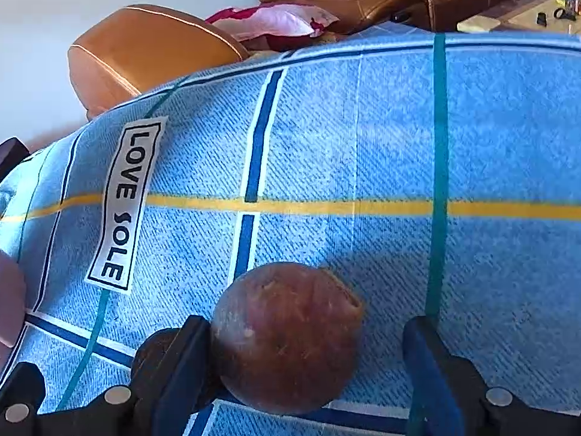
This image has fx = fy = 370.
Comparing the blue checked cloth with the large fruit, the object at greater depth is the blue checked cloth.
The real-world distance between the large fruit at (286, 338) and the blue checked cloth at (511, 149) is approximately 10.8 centimeters.
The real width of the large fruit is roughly 4.6 centimeters.
